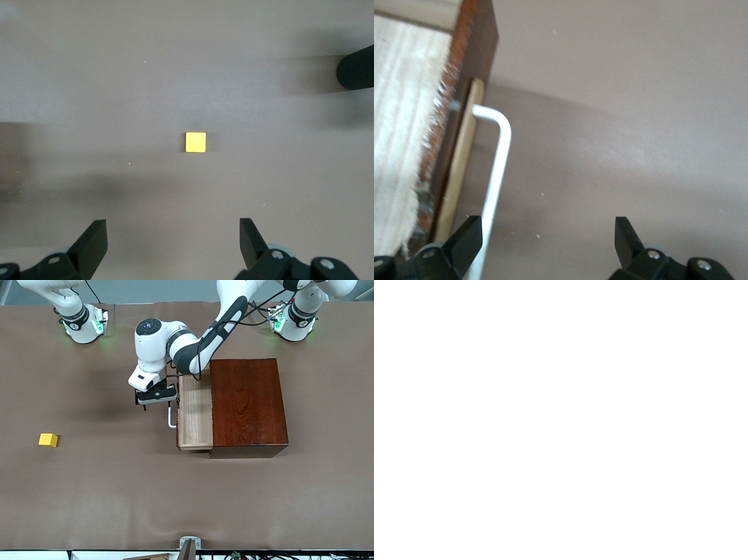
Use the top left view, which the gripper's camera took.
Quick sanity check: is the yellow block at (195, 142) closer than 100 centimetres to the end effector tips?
yes
